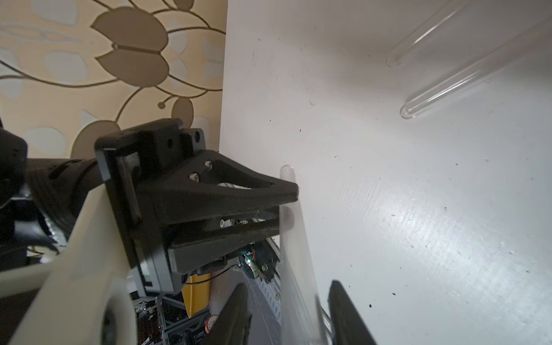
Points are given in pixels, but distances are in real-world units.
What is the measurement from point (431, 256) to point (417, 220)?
1.21 inches

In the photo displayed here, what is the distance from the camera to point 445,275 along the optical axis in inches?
7.72

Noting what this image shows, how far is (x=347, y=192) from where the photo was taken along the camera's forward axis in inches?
10.75

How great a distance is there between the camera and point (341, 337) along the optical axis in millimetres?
72

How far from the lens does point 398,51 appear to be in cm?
20.5

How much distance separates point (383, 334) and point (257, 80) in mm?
392

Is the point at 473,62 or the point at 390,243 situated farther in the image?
the point at 390,243

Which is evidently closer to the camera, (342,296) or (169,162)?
(342,296)

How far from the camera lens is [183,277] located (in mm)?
155

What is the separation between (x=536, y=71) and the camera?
137 millimetres

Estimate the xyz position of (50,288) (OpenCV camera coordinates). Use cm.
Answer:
(-7.5, 3.6, 7.9)

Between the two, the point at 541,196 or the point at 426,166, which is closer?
the point at 541,196

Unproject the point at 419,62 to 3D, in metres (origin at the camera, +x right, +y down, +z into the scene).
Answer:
(0.124, -0.089, 0.192)

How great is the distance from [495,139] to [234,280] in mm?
606

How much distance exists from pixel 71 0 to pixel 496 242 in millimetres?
675

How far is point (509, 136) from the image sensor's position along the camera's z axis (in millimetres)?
152

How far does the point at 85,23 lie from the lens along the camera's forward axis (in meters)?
0.44

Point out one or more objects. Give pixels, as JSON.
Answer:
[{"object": "tube", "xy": [296, 249]}]
